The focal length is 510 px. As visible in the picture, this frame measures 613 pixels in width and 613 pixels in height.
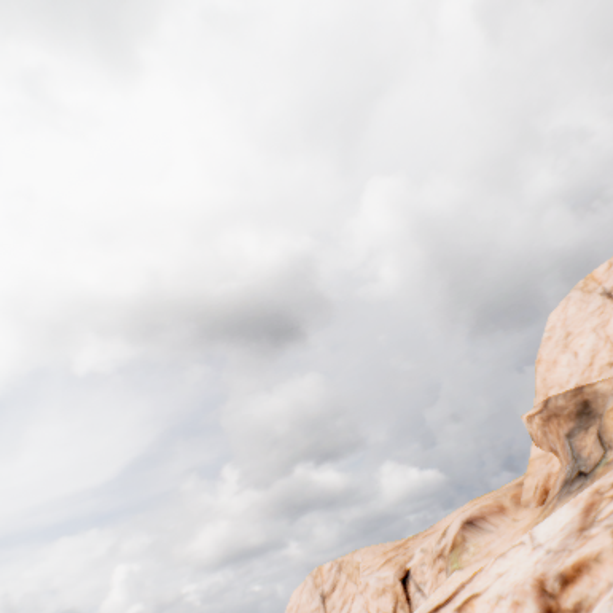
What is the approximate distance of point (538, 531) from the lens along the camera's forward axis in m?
15.8

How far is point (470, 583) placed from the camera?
16.0 m

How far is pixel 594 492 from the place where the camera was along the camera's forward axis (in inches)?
604

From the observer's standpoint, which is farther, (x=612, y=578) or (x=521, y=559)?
(x=521, y=559)

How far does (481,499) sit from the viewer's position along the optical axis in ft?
132

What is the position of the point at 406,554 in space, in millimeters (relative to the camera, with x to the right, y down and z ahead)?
(8533, 20538, 41769)

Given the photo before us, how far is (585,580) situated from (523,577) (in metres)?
1.88

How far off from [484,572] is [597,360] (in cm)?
2388

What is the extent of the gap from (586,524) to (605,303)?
86.3 feet

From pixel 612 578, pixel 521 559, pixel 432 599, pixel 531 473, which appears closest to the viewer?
pixel 612 578

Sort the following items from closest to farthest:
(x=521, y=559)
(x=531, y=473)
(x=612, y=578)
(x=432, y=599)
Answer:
(x=612, y=578)
(x=521, y=559)
(x=432, y=599)
(x=531, y=473)

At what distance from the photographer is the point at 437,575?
1358 inches

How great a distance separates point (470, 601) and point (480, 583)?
66cm

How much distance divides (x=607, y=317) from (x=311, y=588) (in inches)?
1561

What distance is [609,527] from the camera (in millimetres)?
13539

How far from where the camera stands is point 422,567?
3791cm

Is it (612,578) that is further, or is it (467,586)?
(467,586)

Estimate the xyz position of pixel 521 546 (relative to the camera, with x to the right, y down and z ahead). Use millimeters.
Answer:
(6915, 7656, 15709)

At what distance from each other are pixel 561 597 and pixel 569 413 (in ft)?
70.7

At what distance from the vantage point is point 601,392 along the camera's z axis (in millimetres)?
31212

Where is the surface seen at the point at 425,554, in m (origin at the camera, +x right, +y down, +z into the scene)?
(9.35, 19.00, 38.49)

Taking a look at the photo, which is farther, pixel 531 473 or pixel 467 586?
pixel 531 473

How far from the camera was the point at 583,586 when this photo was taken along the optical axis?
1298cm
